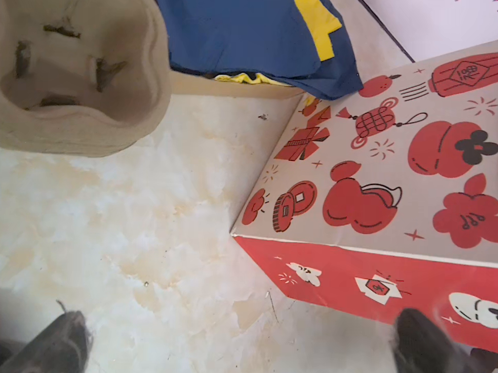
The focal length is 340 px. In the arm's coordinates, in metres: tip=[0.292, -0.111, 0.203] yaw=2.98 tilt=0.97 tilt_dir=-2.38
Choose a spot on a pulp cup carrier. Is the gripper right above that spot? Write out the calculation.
Pulp cup carrier: at (58, 47)
Going straight down, the gripper lands at: (47, 276)
Gap right in the image ≈ -0.021 m, after correcting for the viewing angle (in raw pixels, the point is right of the landing spot)
Gap up in the image ≈ 0.133 m
Image right, in the arm's axes = (cos(yaw), sin(yaw)) = (cos(2.98), sin(2.98)) = (-0.987, 0.161)
Image up, in the arm's axes = (-sin(yaw), cos(yaw)) = (-0.161, -0.987)
Move = gap right × image right + gap up × image up = -0.021 × (-0.987, 0.161) + 0.133 × (-0.161, -0.987) = (-0.001, -0.135) m
Goal = tip + move = (0.292, -0.111) + (-0.001, -0.135) = (0.291, -0.246) m
Length of the move = √((-0.001)² + (-0.135)²) = 0.135 m
Lined up (within 0.02 m)? 0.135 ≥ 0.02, so no
